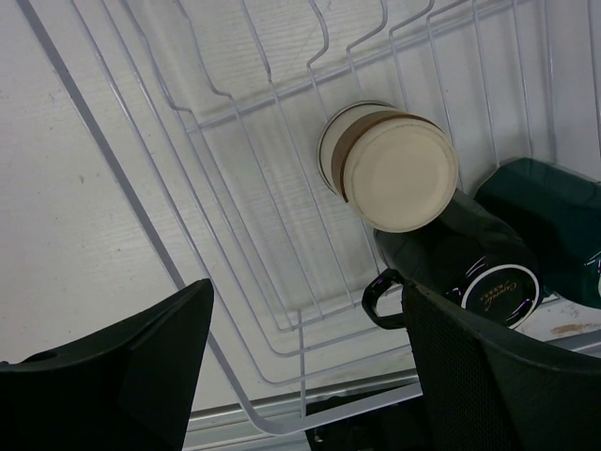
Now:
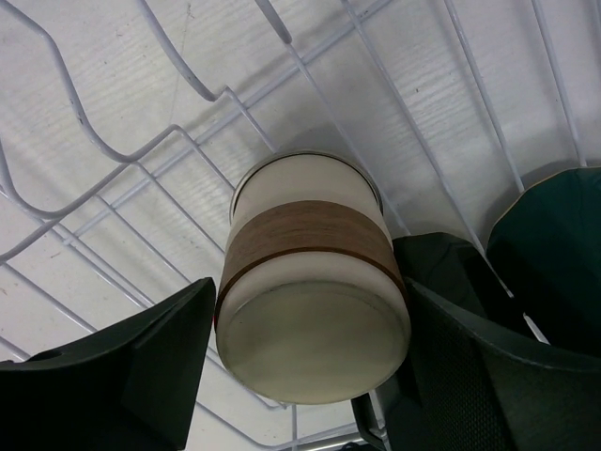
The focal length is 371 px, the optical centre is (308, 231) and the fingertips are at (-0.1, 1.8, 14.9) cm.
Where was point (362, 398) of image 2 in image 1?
[371, 300]
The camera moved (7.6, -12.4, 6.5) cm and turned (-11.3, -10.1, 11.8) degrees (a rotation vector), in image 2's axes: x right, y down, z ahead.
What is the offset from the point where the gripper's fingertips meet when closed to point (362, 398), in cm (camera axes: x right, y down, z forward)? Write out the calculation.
In image 1: (371, 300)
Lens distortion: small
Without the rotation = (371, 300) rotated by (11.3, 10.1, -11.8) degrees = (445, 206)
Disparity in y = 206 - 398 = -192 px
Pixels from centre = 206 - 231 = -25 px
Depth = (focal length * move down - pixels from centre * move ahead) / disparity = (371 * (-12.4) - (-25) * 6.5) / (-192) = (-4600.4 - (-162.5)) / (-192) = -4437.9 / (-192) = 23.1 cm
Right of the camera = (x - centre x) * depth / focal length = (362 - 308) * 23.1 / 371 = 3.4 cm
Down from the camera = (y - centre y) * depth / focal length = (398 - 231) * 23.1 / 371 = 10.4 cm
Offset = (right, down, depth) - fingertips = (3.4, 10.4, 23.1) - (-0.1, 1.8, 14.9) = (3.5, 8.6, 8.2) cm
Would closing now pinch that exact spot? no
